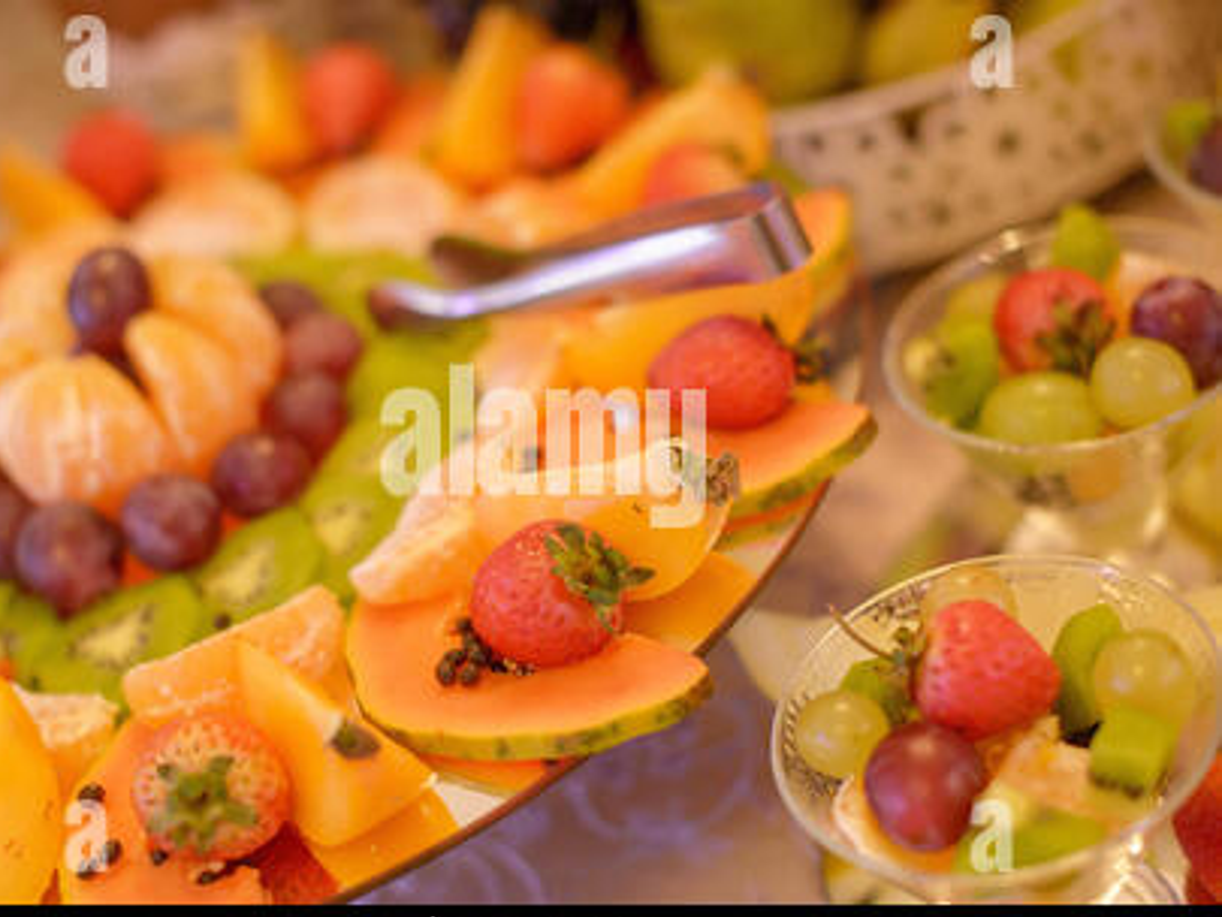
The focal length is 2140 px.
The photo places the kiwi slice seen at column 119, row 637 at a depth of 53.2 centimetres.
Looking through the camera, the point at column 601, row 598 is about 45.4 centimetres away.
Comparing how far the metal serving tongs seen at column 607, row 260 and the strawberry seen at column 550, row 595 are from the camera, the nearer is the strawberry.
